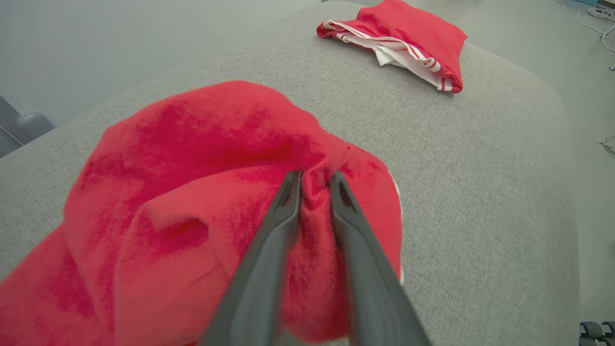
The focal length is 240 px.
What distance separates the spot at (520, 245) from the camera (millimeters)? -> 186 mm.
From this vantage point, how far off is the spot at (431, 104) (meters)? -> 0.277 m.
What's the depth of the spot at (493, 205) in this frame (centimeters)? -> 20.3 cm.
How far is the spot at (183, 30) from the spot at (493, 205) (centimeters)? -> 66.0 cm.
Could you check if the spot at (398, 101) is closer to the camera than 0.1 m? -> No.
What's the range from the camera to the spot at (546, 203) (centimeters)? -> 21.9 cm.
